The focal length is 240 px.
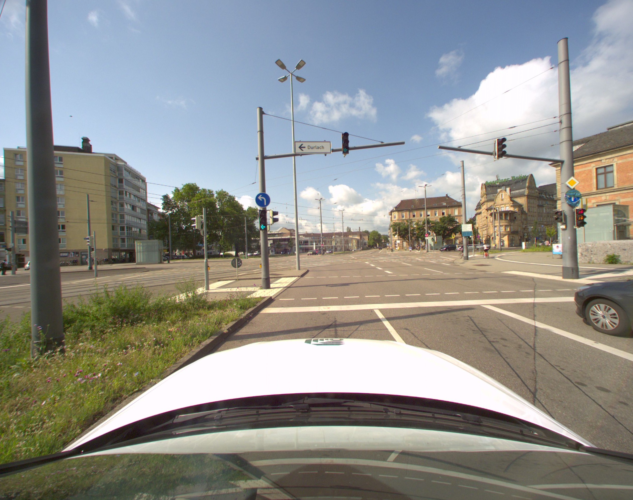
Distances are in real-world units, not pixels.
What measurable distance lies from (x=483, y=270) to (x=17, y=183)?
7716 cm

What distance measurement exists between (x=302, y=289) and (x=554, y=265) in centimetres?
1726

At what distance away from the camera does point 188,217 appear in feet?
194

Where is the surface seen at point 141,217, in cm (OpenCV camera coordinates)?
(-4764, -802, 6275)

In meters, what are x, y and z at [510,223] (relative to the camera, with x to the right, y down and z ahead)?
(64.09, -8.53, 79.96)

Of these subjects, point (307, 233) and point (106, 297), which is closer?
point (106, 297)

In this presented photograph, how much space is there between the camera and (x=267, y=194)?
9.56 m

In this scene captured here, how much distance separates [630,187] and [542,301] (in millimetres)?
31810

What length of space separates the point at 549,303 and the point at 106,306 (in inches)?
422

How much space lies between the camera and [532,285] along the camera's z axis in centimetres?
942

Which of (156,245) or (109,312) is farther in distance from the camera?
(156,245)

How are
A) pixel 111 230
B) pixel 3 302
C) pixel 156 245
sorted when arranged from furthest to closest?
pixel 111 230, pixel 156 245, pixel 3 302

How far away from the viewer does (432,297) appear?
7434mm

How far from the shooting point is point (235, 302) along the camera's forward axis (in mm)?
6105

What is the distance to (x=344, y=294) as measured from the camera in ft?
26.8

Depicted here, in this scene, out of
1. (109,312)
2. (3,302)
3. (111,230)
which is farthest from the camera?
(111,230)

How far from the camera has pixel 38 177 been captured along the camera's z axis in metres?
3.29

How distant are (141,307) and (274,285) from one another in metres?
5.18

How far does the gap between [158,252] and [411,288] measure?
48350 millimetres

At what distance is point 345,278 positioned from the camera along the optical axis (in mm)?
12876

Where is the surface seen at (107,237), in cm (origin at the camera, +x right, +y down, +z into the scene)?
(-4506, -238, 5010)

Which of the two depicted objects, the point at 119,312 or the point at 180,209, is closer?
the point at 119,312

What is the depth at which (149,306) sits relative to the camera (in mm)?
5233
